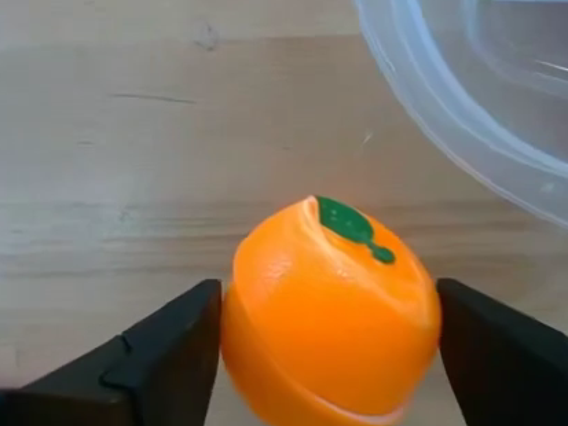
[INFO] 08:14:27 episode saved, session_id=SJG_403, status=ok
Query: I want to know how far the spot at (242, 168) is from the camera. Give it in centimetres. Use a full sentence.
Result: The z-distance from the camera to the spot at (242, 168) is 13.1 centimetres.
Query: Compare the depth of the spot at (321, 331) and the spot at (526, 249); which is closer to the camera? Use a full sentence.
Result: Of the two, the spot at (321, 331) and the spot at (526, 249), the one nearest the camera is the spot at (321, 331).
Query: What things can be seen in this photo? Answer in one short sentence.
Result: A toy orange, dark gripper fingers and part of a clear plastic container are seen over a wooden surface.
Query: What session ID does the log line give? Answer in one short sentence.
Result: The session ID is SJG_403.
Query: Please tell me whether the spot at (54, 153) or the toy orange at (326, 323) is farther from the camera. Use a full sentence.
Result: Of the spot at (54, 153) and the toy orange at (326, 323), the one farther from the camera is the spot at (54, 153).
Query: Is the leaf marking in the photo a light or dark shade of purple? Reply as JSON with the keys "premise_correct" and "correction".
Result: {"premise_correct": false, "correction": "The leaf marking is green, not purple."}
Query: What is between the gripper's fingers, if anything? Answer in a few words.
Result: A toy orange.
